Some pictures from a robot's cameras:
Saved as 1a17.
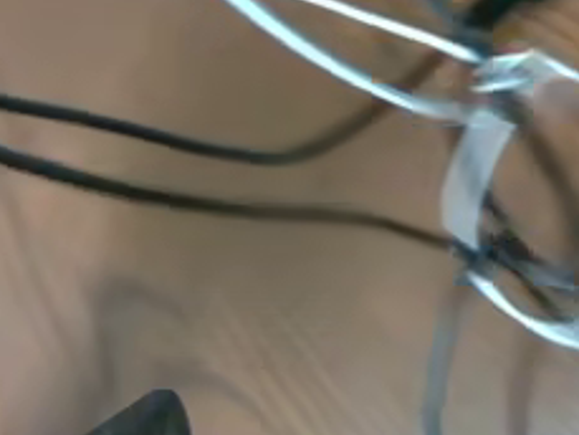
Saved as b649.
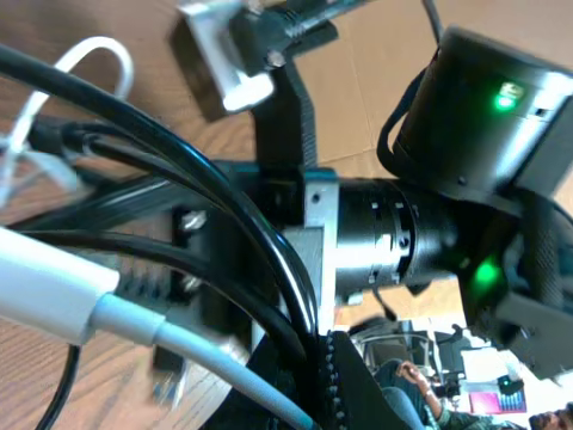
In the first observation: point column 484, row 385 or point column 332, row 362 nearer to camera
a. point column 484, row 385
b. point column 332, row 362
a
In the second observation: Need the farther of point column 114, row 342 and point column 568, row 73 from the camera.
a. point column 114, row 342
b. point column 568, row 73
a
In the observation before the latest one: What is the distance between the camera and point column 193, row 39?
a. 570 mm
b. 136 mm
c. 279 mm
a
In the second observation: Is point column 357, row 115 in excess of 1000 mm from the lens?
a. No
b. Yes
a
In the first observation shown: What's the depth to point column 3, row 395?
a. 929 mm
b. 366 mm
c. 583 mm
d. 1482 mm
c
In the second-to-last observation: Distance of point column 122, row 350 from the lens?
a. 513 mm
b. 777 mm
a
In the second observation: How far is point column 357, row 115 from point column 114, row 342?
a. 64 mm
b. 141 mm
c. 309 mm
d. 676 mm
d
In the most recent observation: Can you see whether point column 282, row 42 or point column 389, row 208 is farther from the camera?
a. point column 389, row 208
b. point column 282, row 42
a
